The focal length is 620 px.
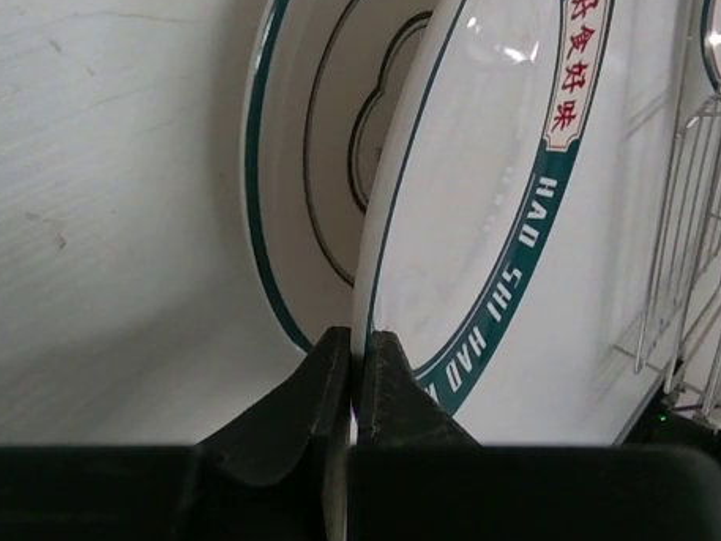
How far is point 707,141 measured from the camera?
0.473 meters

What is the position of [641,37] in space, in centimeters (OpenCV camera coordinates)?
(15.8, -13.1, 34.0)

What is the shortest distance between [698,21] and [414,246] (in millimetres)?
303

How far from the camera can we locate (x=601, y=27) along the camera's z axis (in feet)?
0.727

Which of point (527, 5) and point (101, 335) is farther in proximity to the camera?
point (527, 5)

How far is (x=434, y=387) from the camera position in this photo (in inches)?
8.46

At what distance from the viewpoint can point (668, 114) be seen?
418 mm

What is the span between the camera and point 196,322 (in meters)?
0.170

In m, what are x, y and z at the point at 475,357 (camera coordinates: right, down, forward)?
(0.045, 0.034, 0.238)

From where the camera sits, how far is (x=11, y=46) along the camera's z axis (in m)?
0.117

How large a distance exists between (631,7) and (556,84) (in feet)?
0.448

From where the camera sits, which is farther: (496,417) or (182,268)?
(496,417)

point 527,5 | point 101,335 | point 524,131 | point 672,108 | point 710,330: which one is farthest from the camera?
point 710,330

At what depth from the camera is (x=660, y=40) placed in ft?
1.198

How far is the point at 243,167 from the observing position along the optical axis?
0.537 ft

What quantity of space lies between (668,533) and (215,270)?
0.149m

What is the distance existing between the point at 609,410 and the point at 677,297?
0.144 meters

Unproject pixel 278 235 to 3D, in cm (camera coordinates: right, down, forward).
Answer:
(-2.3, -1.0, 17.7)

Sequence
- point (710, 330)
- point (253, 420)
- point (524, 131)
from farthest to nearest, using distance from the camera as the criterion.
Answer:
point (710, 330) > point (524, 131) > point (253, 420)

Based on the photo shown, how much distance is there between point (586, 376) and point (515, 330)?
6.30 inches

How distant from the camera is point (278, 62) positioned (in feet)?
0.532

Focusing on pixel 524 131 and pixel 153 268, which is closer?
pixel 153 268

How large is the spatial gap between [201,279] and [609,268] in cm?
33.8
